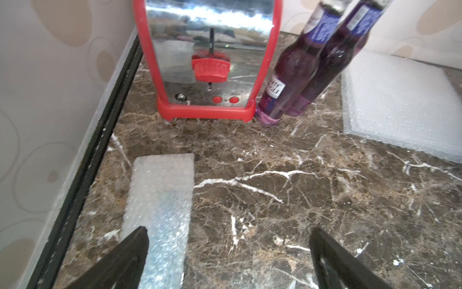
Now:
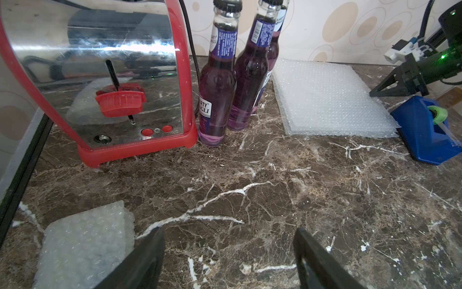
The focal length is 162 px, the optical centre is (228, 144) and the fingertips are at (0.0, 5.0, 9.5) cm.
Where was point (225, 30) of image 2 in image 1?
[330, 14]
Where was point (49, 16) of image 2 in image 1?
out of view
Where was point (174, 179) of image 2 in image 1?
[227, 147]
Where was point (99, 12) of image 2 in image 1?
out of view
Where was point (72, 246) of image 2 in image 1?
[155, 178]
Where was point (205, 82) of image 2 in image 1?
[285, 63]
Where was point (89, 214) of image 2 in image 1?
[168, 158]
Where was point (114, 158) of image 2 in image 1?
[184, 116]
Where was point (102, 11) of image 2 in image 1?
out of view
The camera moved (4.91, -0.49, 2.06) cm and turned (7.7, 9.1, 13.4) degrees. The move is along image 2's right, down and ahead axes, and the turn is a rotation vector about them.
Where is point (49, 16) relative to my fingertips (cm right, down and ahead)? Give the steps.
In image 1: out of view, so can't triangulate
Depth: about 13.6 cm
Right of the camera: about -15.1 cm
Down from the camera: about -10.1 cm
Offset = (right, down, depth) - fingertips = (-15.1, -10.1, 13.6) - (0.0, 5.0, 9.5) = (-15.1, -15.1, 4.1) cm
If I closed now, would that point be between the fingertips? no
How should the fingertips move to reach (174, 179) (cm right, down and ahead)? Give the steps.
In image 1: (227, 147)
Lens distortion: small
With the camera's turn undone = (227, 147) rotated by (-7.7, -9.1, -13.4) degrees = (204, 172)
Parallax in x = 204 - 174 = 30 px
Pixels from centre = 204 - 228 = -24 px
Depth = (focal length * move right - pixels from centre * move ahead) / parallax = (162 * 4.91 - (-24) * 2.06) / 30 = (795.42 - (-49.44)) / 30 = 844.86 / 30 = 28.2 cm
Right of the camera: about -9.5 cm
Down from the camera: about 5.7 cm
Offset = (right, down, depth) - fingertips = (-9.5, 5.7, 28.2) - (0.0, 5.0, 9.5) = (-9.5, 0.7, 18.7) cm
If I closed now, would that point be between the fingertips? no
